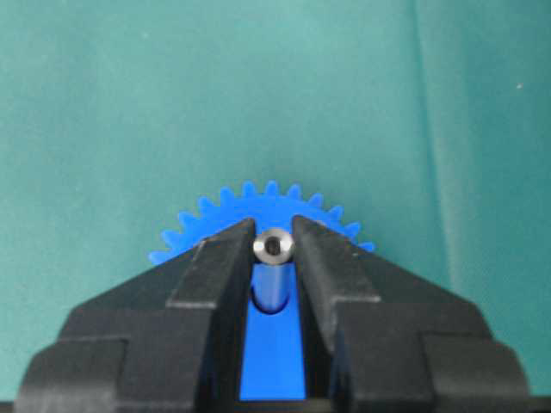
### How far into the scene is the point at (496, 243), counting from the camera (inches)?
roughly 8.6in

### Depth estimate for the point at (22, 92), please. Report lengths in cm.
roughly 22.7cm

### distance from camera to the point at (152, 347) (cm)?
roughly 7.9cm

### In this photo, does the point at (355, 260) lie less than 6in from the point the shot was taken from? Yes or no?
yes

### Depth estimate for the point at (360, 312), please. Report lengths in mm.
roughly 88mm

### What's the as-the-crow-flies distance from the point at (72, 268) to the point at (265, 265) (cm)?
roughly 8.7cm

